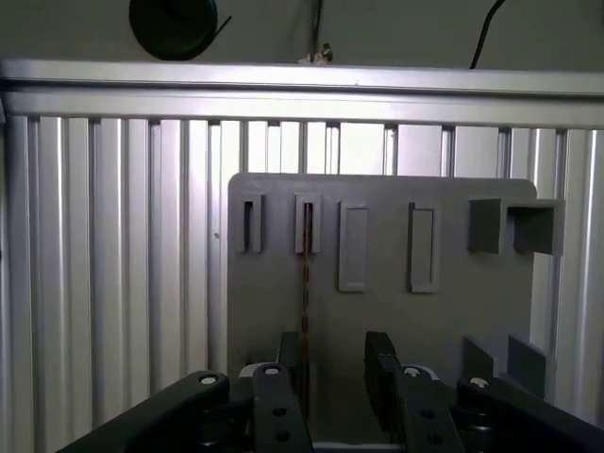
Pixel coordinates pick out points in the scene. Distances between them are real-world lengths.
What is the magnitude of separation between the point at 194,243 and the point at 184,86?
0.104m

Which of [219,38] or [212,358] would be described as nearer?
[212,358]

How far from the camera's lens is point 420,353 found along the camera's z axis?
0.821 feet

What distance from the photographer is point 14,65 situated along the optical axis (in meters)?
0.239

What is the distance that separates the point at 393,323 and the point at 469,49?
1.041m

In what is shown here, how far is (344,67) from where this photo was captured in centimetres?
24.8

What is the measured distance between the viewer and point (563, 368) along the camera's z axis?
0.859 ft

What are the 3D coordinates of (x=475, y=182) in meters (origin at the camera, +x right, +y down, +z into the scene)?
(0.115, -0.032, 0.247)

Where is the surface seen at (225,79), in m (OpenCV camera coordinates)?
(-0.051, -0.099, 0.244)

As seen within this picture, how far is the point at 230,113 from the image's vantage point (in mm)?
246

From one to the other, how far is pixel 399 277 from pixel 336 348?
0.208 ft

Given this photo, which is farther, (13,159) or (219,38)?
(219,38)

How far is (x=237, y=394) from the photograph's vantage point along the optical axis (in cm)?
10.9

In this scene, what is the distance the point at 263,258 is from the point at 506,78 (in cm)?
20.4

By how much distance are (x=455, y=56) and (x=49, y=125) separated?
1063 mm

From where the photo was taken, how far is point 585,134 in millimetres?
254

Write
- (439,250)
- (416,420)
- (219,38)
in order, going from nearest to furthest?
(416,420)
(439,250)
(219,38)

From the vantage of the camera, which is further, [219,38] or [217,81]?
[219,38]

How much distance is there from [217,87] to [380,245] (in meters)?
0.151

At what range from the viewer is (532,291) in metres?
0.257

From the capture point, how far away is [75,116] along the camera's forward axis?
246mm

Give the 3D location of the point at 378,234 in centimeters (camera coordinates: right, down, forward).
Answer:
(5.0, 0.3, 24.5)

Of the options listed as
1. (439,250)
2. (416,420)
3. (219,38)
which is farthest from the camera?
(219,38)
